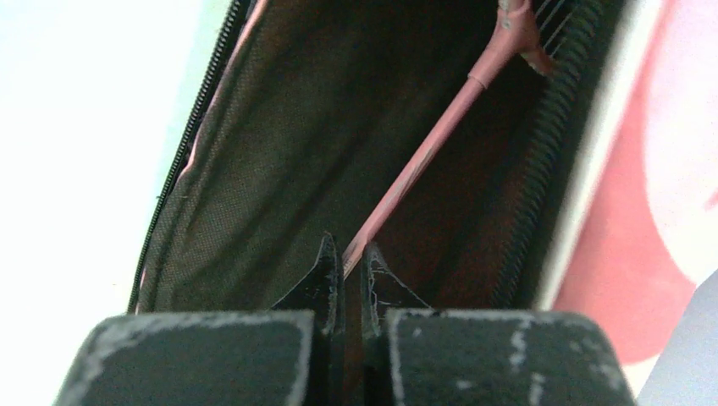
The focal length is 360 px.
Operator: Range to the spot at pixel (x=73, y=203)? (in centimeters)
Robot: Roughly 15.7 centimeters
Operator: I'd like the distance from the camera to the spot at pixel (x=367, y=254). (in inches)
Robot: Roughly 5.0 inches
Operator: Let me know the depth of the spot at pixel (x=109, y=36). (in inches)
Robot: Roughly 5.3 inches
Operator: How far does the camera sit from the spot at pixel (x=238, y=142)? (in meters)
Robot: Roughly 0.169 meters
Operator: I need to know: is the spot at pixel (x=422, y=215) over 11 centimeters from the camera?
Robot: Yes
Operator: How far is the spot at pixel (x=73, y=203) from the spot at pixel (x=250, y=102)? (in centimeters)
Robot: Roughly 8.8 centimeters
